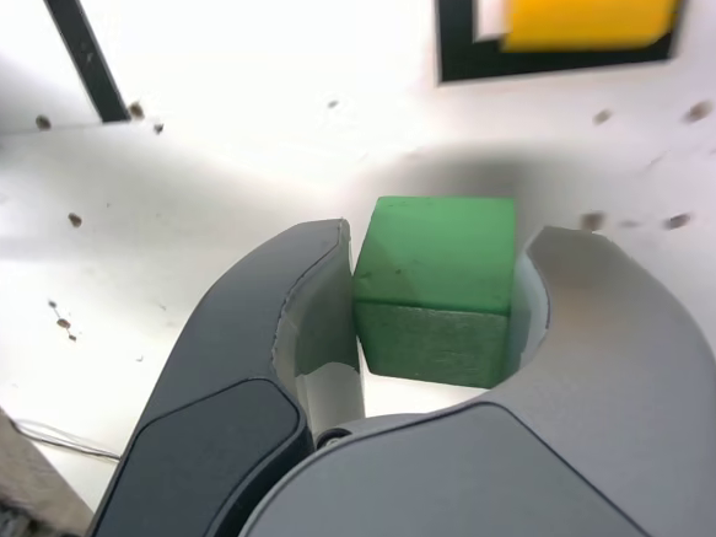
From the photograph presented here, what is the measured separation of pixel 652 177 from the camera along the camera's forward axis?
0.230 metres

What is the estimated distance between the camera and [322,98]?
238mm

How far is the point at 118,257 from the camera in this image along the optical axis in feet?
1.088

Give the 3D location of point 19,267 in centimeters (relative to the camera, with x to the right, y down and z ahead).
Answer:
(-25.8, -0.1, 35.9)

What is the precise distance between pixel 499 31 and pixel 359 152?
0.283 feet

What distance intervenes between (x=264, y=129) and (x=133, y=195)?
0.105 meters

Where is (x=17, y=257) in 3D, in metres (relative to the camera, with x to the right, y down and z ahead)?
(-0.254, -0.008, 0.352)

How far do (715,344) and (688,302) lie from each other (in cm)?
3.8

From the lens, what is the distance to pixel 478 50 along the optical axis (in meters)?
0.212

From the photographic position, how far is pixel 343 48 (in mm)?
222

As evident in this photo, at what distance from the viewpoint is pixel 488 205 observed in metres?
0.132

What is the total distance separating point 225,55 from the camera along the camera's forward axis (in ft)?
0.767

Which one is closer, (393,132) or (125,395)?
(393,132)

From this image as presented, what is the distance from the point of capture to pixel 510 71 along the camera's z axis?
8.44 inches

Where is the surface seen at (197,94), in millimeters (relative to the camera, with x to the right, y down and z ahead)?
(-84, -91, 248)

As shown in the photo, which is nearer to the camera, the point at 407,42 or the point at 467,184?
the point at 407,42

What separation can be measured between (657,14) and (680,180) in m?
0.127

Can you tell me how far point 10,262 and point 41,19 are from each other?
19.7 centimetres

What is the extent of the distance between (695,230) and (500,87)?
0.125 m

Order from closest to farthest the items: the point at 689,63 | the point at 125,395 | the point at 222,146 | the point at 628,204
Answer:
the point at 689,63 < the point at 628,204 < the point at 222,146 < the point at 125,395

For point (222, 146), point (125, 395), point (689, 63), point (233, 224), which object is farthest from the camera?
point (125, 395)

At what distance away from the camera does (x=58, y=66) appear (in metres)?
0.254

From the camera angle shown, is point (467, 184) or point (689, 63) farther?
point (467, 184)
